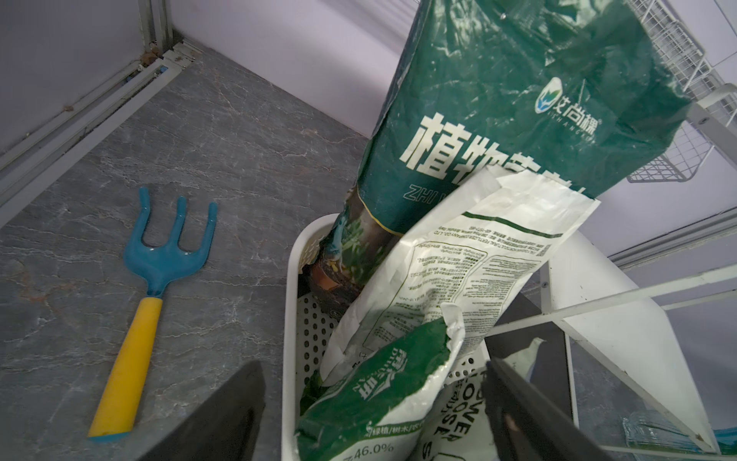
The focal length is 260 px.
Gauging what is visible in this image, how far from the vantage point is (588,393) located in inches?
20.33

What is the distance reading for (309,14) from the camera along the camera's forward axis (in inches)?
16.23

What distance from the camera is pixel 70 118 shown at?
335 millimetres

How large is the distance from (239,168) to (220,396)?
35.4cm

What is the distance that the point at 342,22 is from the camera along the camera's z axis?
417 mm

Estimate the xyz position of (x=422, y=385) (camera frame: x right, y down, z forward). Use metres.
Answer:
(0.028, 0.081, 0.142)

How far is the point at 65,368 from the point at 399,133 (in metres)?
0.318

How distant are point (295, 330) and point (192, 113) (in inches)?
13.49

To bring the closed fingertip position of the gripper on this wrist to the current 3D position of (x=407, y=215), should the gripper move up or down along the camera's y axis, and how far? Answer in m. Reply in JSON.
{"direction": "up", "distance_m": 0.058}

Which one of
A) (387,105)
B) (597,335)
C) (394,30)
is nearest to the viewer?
(387,105)

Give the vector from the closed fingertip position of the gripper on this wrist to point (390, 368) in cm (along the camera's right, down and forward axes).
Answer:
(1.1, 3.0, 6.2)

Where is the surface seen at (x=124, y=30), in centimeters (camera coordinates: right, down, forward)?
(-37.0, -27.5, 38.7)

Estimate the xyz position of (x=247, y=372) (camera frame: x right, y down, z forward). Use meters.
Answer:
(-0.042, 0.045, 0.087)

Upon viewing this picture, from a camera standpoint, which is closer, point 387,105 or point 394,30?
point 387,105

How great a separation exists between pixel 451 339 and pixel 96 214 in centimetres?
36.1

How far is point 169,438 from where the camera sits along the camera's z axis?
0.061 meters

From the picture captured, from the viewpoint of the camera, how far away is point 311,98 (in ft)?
1.647

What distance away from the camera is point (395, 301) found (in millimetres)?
192

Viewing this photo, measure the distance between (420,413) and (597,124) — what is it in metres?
0.199

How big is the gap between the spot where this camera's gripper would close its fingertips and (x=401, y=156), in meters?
0.108

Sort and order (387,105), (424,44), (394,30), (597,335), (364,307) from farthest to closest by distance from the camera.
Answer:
(394,30) > (597,335) > (364,307) > (387,105) > (424,44)

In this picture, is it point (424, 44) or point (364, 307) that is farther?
point (364, 307)

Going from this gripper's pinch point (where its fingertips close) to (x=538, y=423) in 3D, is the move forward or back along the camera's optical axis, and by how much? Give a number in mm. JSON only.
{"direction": "back", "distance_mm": 29}

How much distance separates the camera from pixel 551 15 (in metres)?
0.122

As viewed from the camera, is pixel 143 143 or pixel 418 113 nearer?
pixel 418 113

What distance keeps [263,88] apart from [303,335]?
1.336 feet

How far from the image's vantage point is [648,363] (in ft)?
1.051
